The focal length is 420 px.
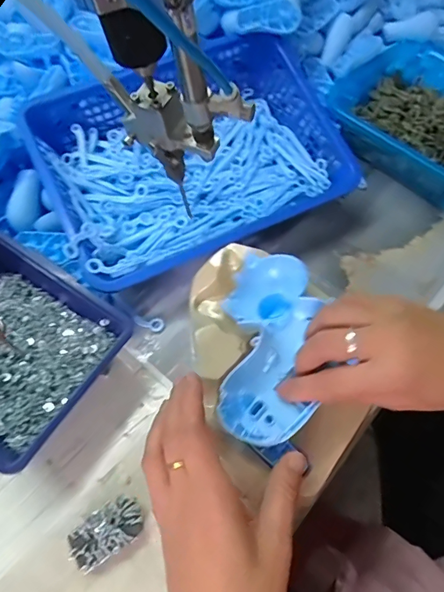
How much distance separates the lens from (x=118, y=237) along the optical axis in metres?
0.405

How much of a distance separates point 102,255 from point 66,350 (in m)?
0.093

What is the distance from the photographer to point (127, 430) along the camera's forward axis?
359 mm

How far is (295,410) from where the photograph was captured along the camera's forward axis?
11.69 inches

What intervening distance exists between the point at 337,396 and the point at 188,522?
121 mm

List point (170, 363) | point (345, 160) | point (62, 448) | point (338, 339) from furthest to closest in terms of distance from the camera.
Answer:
point (345, 160)
point (170, 363)
point (62, 448)
point (338, 339)

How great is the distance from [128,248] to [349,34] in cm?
39.0

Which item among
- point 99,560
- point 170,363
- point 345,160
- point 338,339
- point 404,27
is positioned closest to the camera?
point 338,339

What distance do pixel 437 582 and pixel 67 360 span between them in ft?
1.156

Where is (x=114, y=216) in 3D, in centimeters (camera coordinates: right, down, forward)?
(-10.6, -7.8, 41.4)

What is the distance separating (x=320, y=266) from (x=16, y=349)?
0.983 ft

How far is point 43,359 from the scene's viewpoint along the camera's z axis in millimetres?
367

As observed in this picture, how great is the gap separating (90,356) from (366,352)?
0.229 m

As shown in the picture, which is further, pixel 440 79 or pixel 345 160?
pixel 440 79

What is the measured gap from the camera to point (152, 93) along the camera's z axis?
226mm

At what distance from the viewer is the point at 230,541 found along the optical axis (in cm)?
22.8

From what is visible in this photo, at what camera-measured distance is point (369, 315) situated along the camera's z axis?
27.6 centimetres

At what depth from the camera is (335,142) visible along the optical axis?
437 millimetres

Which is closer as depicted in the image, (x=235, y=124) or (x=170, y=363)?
(x=170, y=363)

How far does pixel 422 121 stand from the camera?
510 mm

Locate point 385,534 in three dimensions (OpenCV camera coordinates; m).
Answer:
(0.155, 0.226, 0.400)

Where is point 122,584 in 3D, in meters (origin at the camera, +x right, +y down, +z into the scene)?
(-0.071, 0.207, 0.303)

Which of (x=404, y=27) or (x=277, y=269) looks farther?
(x=404, y=27)
